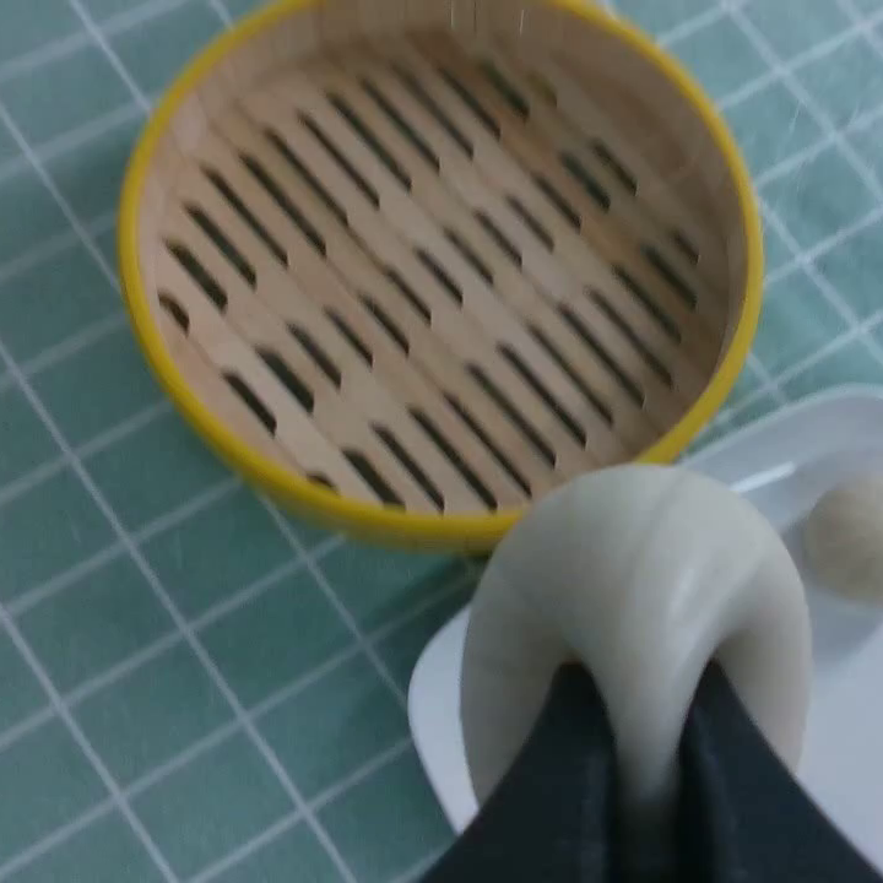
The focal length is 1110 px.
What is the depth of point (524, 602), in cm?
11.9
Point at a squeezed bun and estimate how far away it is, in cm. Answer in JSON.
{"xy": [638, 577], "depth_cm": 10.7}
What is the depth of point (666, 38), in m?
0.49
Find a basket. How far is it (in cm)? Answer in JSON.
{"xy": [435, 245], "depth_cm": 42.4}
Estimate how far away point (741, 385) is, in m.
0.46
